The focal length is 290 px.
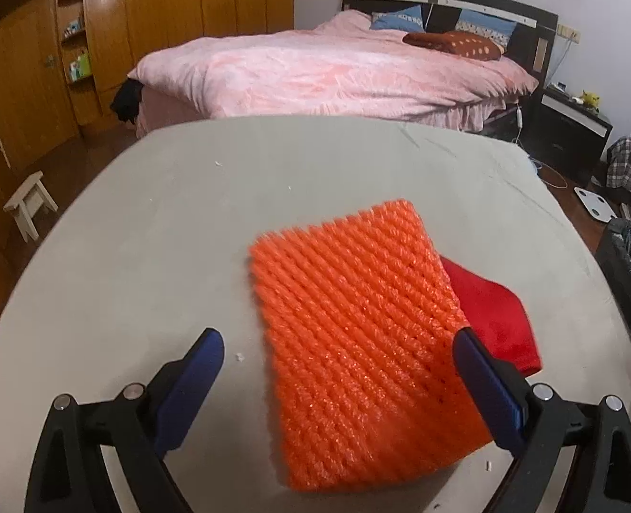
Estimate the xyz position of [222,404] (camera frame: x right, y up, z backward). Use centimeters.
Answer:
(-4.7, -7.2, -12.6)

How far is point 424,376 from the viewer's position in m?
0.112

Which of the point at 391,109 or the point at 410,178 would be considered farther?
the point at 391,109

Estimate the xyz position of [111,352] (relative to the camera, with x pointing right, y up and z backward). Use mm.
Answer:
(-128, -59, -142)

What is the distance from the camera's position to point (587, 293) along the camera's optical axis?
0.501ft

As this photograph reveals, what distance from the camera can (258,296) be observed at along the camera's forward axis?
16.9cm

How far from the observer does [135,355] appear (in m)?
0.142

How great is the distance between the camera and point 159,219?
0.227m

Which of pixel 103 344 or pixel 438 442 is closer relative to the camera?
pixel 438 442

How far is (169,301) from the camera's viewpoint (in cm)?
16.9

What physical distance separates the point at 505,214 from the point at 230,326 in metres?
0.236

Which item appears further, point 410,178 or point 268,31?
point 268,31

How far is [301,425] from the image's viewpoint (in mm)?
108

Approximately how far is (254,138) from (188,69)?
490 mm

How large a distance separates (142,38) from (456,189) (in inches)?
120.86

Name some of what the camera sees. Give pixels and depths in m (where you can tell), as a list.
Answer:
- table [146, 250]: 0.202 m
- cloth [494, 322]: 0.127 m
- foam net [361, 346]
- bed [337, 69]: 0.558 m

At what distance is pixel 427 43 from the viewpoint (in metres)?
1.165

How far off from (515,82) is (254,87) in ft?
4.542
